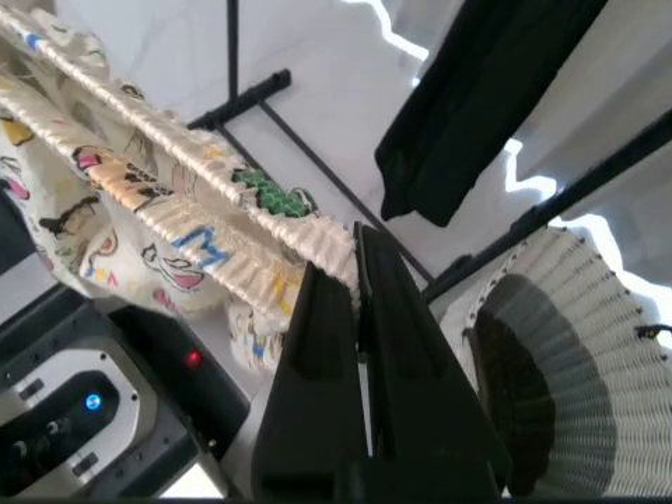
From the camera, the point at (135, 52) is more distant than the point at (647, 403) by 0.487 meters.
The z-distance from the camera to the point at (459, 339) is 0.657 meters.
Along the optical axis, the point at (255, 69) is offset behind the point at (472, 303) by 0.595 meters.
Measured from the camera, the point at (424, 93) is 0.694 meters away.
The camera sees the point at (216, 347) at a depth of 0.771 meters.
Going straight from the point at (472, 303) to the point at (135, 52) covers 1.119 meters.
